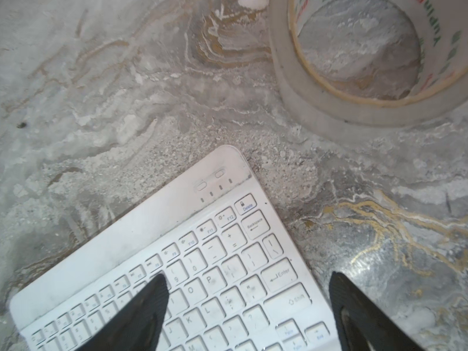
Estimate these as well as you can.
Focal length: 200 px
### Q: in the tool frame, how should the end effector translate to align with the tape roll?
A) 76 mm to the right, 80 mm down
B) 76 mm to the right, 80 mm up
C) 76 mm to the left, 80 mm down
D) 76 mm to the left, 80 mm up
B

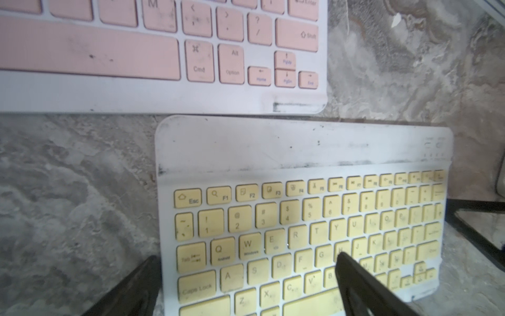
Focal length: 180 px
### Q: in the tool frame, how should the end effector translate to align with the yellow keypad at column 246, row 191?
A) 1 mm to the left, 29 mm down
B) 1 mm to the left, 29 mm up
B

